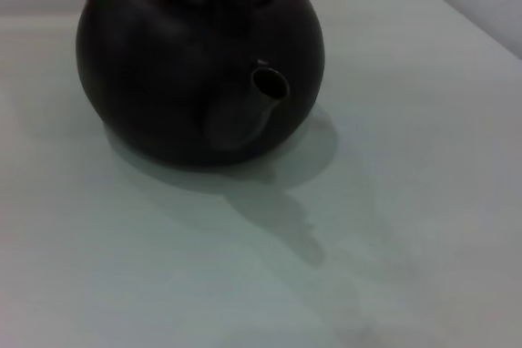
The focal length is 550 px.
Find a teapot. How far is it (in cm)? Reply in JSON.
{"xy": [200, 82], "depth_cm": 24.4}
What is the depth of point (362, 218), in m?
0.290
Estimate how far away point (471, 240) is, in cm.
28.7
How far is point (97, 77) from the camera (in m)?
0.270
